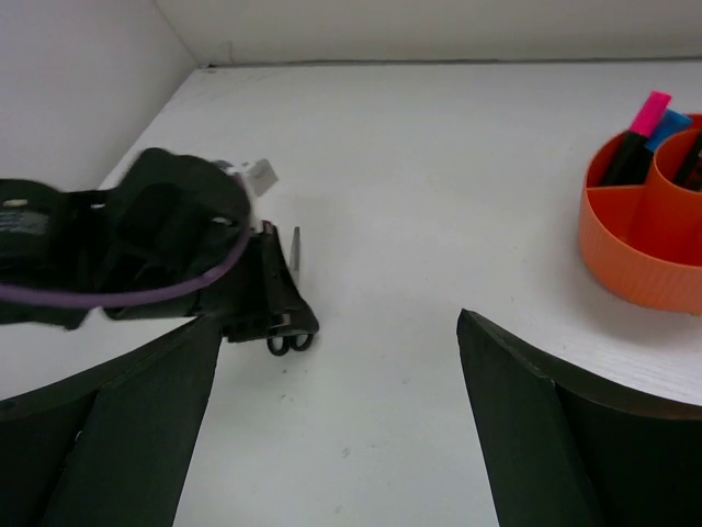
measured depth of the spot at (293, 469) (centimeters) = 40
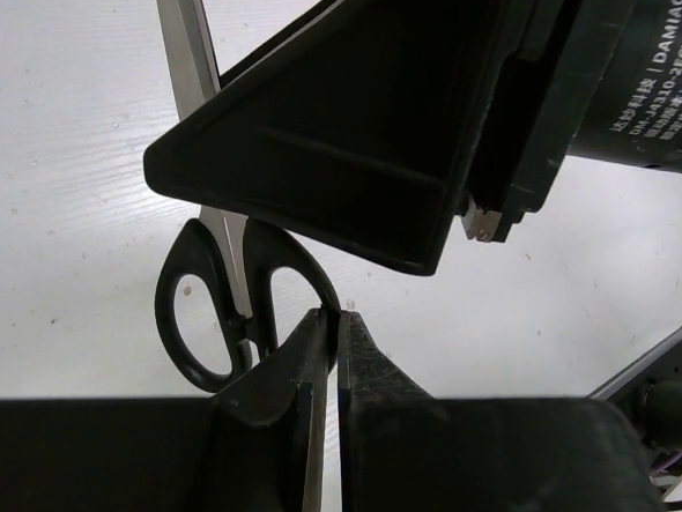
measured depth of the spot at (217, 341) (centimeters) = 28
